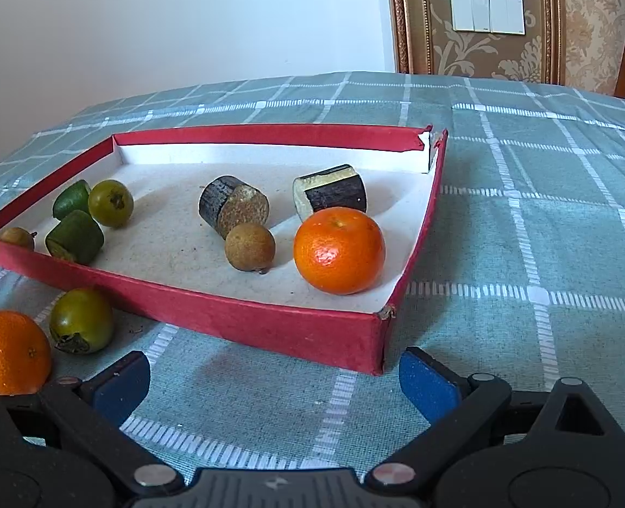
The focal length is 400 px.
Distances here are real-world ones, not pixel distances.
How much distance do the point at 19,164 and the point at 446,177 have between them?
1.915 feet

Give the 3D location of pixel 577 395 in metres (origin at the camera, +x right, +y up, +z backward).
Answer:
(0.062, -0.032, -0.075)

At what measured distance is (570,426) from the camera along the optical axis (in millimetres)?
74

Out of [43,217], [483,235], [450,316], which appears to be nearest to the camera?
[450,316]

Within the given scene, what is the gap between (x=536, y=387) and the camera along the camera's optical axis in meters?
0.144

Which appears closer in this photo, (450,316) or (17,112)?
(450,316)

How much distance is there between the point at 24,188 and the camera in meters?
0.394

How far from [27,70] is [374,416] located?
45.09 inches

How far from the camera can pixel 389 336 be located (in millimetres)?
163

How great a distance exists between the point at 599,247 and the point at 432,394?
183mm

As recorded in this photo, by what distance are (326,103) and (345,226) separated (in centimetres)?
33.0

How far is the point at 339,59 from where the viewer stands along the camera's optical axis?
84.1cm

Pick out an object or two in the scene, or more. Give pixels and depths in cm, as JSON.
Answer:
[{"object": "green round fruit", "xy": [110, 203], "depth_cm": 26.3}, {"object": "red-walled tray", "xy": [296, 325], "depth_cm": 15.1}, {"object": "green persimmon-like fruit", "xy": [81, 319], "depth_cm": 16.8}, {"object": "brown round fruit", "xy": [250, 247], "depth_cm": 20.9}, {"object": "teal checked cloth", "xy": [551, 248], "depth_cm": 21.3}]

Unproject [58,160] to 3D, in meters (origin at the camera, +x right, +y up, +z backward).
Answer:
(-0.332, 0.125, -0.451)

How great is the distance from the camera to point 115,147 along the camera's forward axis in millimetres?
379

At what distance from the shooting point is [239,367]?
0.558 feet

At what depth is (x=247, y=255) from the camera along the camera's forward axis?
0.688ft

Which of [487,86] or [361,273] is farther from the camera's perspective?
[487,86]
